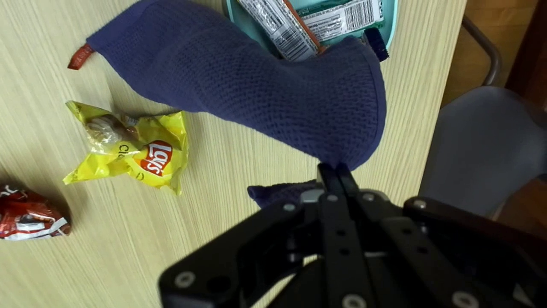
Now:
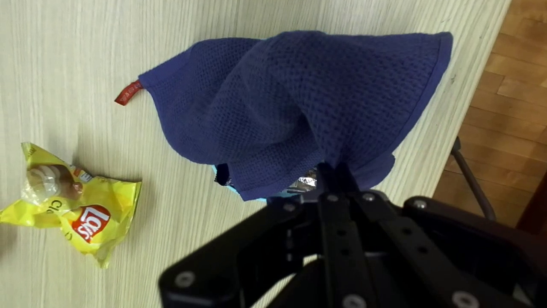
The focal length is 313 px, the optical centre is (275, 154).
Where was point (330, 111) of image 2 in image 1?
moved
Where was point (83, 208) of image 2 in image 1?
[146, 146]
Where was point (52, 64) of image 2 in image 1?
[53, 15]
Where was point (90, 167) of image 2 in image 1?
[131, 111]
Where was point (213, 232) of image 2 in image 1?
[262, 136]
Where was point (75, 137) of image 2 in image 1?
[106, 87]
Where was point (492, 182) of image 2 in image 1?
[487, 25]
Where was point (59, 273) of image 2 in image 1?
[136, 214]
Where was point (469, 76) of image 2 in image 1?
out of view
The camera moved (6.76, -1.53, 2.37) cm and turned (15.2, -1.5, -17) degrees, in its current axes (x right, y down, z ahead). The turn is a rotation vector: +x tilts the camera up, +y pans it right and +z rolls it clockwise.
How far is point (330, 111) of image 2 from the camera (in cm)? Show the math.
Match in image 1: it moved, so can't triangulate
Depth ≈ 16.0 cm
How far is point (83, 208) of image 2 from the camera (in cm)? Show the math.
Match in image 1: (146, 146)
Lens distortion: small
Corrected for the turn = (146, 146) rotated by (-15.2, 1.5, 17) degrees = (150, 192)
Shift in x = 150 - 83 = 67 px
Pixels from centre = 150 - 275 = -125 px
Depth = (focal length · move right - pixels from centre · move ahead) / shift = (313 · 6.76 - (-125) · 2.37) / 67 = (2115.88 - (-296.25)) / 67 = 2412.13 / 67 = 36.0 cm
